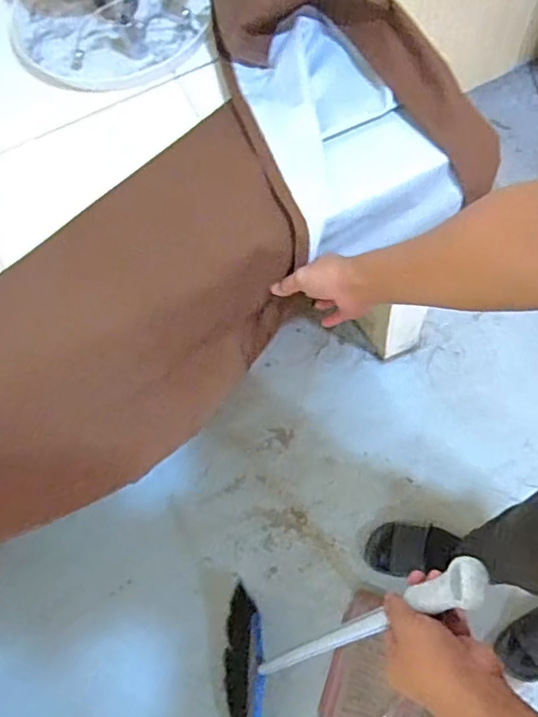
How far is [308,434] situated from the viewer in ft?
4.62

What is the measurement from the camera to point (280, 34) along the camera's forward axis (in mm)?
773

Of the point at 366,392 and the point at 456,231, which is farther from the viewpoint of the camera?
the point at 366,392

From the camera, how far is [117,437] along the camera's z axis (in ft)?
3.19

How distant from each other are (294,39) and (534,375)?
1011 millimetres

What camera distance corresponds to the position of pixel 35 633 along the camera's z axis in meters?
1.29

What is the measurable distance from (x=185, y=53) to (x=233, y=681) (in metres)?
1.21

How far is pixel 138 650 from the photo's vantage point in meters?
1.30

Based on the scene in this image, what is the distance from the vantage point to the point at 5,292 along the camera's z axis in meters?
0.73

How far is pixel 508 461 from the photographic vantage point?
1.35 metres

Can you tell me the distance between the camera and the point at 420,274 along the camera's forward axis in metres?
0.52

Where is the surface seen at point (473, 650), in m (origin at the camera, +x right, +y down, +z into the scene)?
(0.163, 0.230, 0.466)

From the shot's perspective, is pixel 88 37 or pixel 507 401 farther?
pixel 507 401

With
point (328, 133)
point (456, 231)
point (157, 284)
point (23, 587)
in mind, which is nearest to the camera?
point (456, 231)

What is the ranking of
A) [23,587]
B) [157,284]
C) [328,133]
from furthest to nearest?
[23,587] → [157,284] → [328,133]

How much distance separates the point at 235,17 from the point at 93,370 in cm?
51.9

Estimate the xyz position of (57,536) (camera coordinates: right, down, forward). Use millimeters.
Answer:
(-452, 378, 1318)

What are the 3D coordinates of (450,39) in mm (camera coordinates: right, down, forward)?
(597, -1051, 1740)

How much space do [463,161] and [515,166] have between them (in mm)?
1016

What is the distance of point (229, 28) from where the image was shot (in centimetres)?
72.3

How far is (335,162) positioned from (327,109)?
7.7cm

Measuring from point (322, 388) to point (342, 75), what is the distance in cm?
83.0

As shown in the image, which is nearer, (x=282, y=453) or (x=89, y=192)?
(x=89, y=192)
